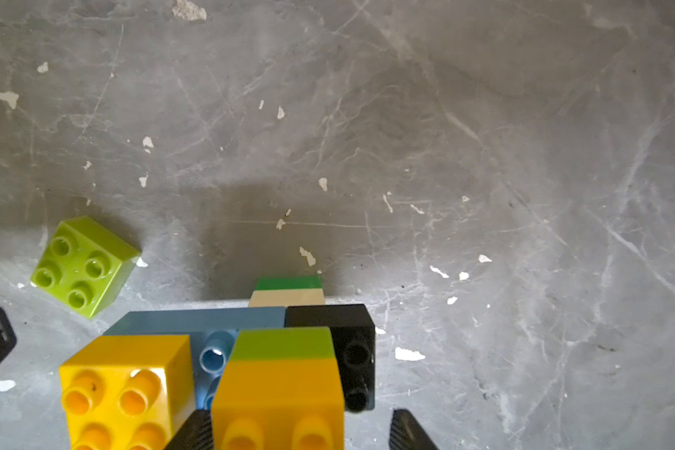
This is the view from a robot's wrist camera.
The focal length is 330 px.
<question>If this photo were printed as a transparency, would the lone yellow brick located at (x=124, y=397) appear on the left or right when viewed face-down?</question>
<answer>right</answer>
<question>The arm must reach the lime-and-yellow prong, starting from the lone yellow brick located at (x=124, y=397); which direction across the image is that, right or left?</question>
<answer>right</answer>
